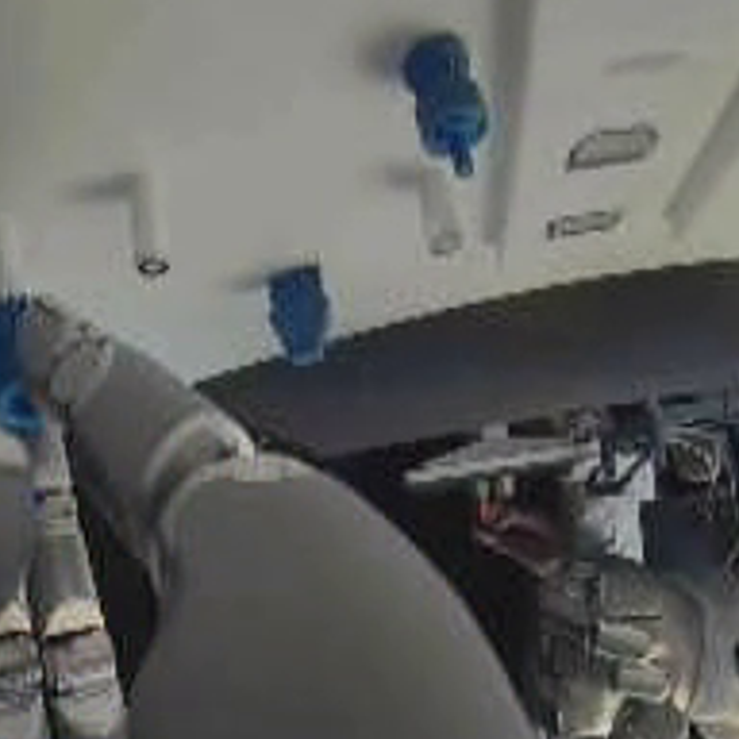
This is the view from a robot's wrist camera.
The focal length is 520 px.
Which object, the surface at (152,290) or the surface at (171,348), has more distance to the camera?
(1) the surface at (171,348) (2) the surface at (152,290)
1
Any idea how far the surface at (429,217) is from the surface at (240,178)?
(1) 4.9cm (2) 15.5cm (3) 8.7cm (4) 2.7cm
1
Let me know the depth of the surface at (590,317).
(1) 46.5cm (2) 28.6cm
2
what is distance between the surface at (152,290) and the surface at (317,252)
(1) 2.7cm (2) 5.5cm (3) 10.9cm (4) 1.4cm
2
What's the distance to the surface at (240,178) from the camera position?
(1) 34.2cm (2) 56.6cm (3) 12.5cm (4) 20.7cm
3
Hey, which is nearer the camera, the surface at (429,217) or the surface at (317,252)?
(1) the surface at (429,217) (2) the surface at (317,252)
1
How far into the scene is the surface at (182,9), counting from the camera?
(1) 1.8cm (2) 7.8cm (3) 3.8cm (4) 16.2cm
2
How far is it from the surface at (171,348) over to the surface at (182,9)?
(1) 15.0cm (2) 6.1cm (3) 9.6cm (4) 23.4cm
1
